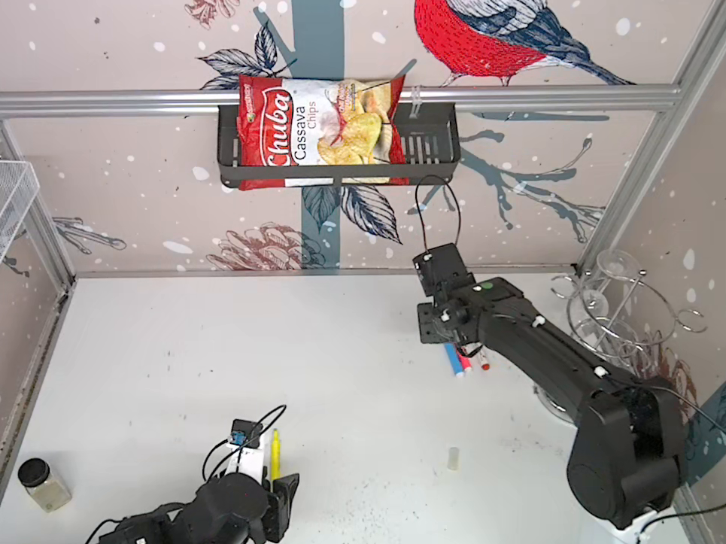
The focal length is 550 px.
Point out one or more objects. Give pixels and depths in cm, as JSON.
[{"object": "small jar black lid", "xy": [33, 472], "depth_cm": 83.1}, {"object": "chrome spiral glass holder", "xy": [616, 312], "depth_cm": 116.2}, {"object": "red cassava chips bag", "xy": [292, 131], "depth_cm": 89.8}, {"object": "black wire basket", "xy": [433, 140], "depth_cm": 96.3}]
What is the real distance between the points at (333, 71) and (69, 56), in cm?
44.2
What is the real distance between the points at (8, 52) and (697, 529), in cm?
139.4
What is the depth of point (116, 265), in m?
1.257
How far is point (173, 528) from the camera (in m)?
0.578
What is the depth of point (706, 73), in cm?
89.5
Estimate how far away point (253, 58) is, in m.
0.929
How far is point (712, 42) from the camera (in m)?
0.861
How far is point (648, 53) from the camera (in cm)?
91.3
